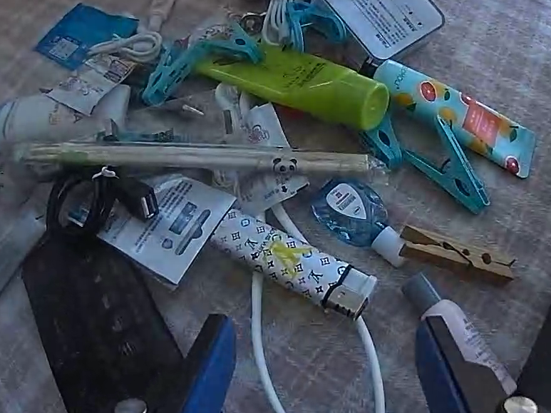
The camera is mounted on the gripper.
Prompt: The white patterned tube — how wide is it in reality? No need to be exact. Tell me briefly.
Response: About 2cm.

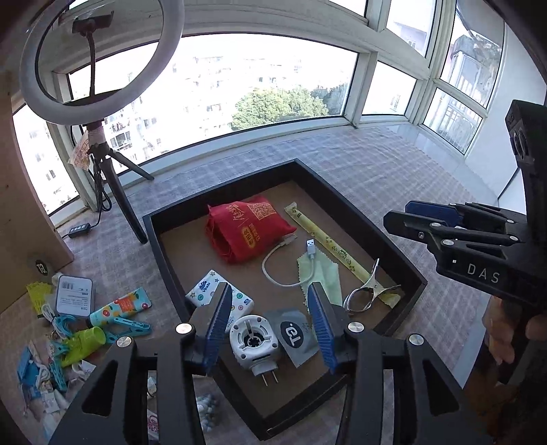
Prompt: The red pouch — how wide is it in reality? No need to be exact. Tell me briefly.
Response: About 11cm.

